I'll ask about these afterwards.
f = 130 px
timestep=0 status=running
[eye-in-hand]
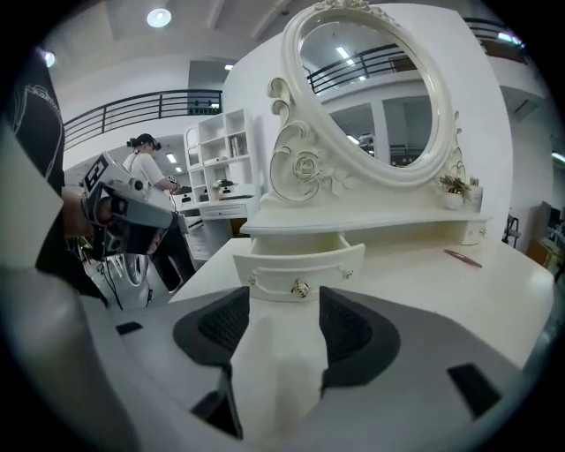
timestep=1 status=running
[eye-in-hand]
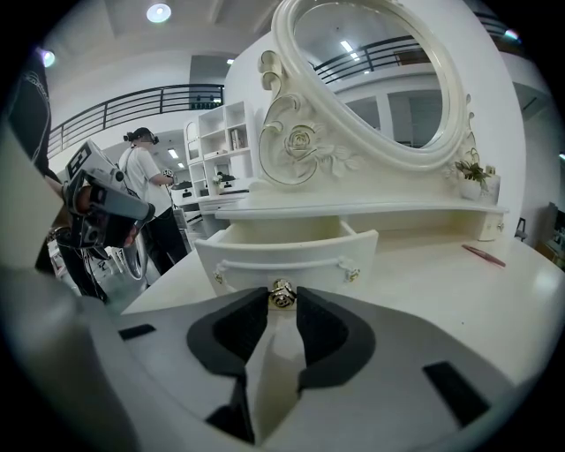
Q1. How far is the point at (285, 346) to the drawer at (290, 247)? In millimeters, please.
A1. 85 mm

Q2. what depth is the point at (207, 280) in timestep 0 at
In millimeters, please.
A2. 229 mm

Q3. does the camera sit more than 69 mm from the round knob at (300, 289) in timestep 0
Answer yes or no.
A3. yes

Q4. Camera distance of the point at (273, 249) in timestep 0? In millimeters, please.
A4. 228 mm

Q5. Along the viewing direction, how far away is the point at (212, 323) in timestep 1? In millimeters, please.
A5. 52 mm

